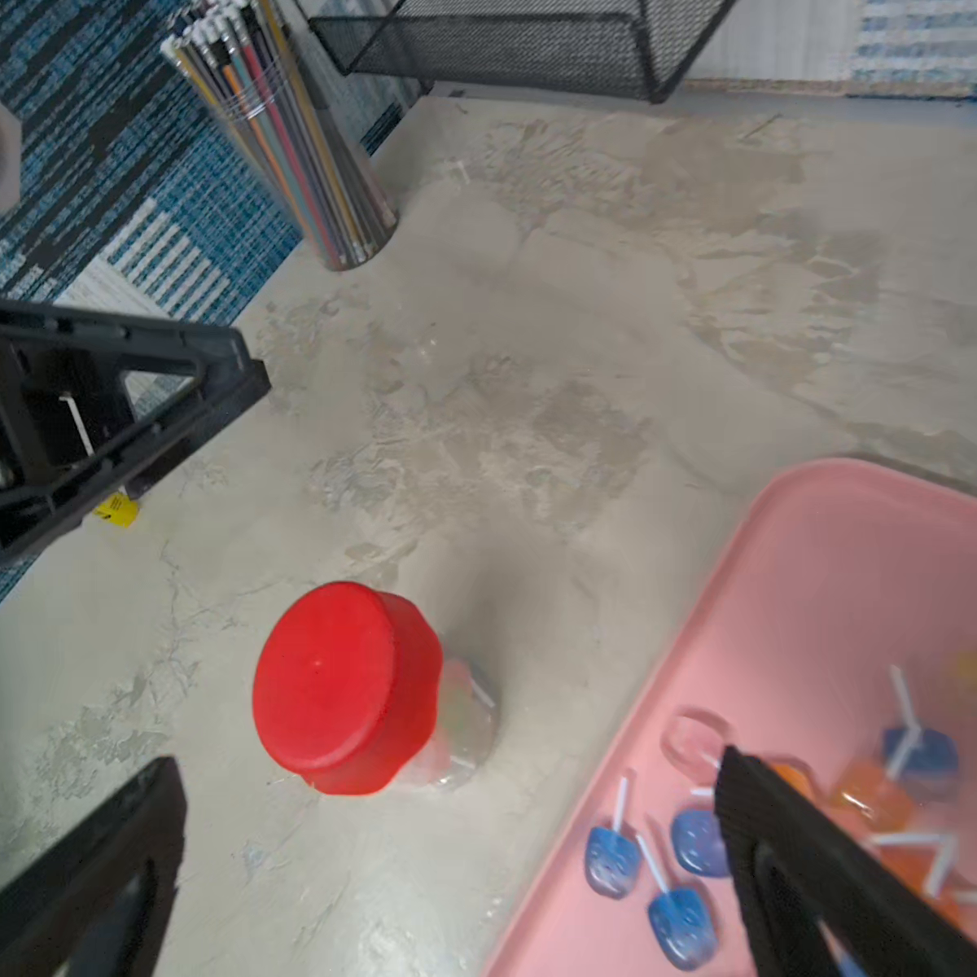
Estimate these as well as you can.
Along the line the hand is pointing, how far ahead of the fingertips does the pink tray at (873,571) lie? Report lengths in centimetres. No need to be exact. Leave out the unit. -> 13
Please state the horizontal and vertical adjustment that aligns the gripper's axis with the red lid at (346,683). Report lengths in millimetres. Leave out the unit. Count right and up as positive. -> -39, -56
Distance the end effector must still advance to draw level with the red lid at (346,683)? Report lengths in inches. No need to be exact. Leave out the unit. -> 3
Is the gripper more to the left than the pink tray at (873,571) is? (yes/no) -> yes
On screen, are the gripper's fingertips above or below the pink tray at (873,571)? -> below
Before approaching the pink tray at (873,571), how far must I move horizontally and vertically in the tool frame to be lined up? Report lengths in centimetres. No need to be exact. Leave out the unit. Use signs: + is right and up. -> 17, -4
